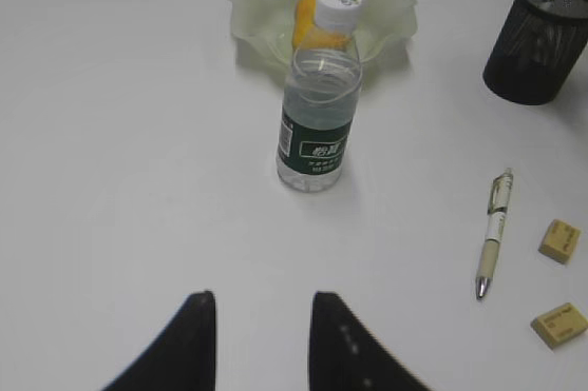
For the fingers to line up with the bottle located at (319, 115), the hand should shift 1.9 in right.
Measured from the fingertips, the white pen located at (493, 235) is 13.7 in away.
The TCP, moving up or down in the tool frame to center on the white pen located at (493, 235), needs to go 4.1 in down.
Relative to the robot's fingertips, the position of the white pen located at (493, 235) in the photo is higher.
